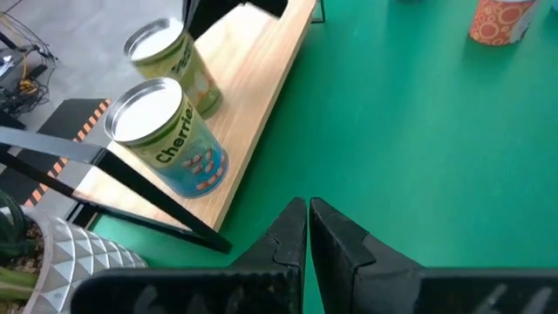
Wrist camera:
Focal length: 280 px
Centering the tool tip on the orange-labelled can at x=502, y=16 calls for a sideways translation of 24.5cm right.
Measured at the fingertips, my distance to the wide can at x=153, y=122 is 15.3cm.
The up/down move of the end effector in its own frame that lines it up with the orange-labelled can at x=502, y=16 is 10.1cm up.
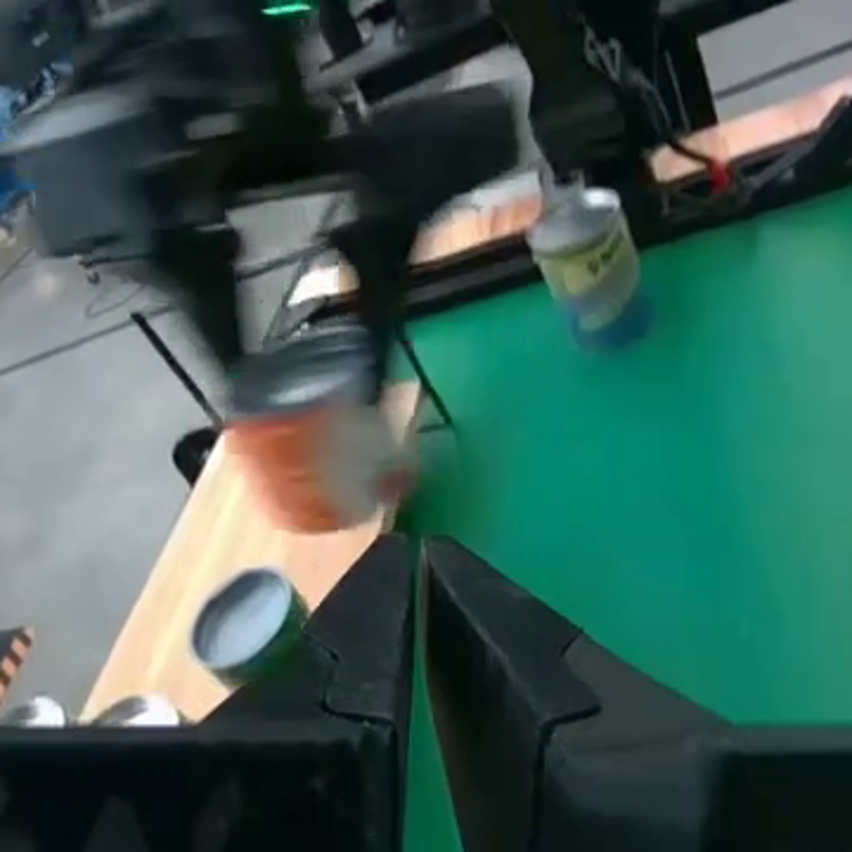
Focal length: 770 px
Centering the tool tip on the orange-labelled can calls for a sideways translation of 2.1cm left.
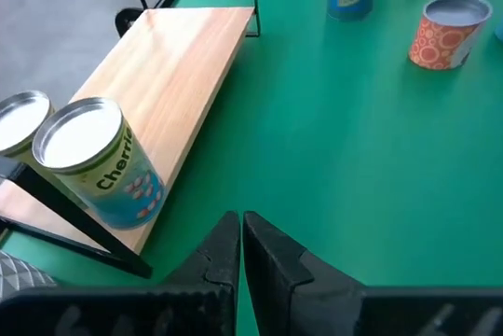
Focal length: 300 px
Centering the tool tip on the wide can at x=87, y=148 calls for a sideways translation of 9.5cm left.
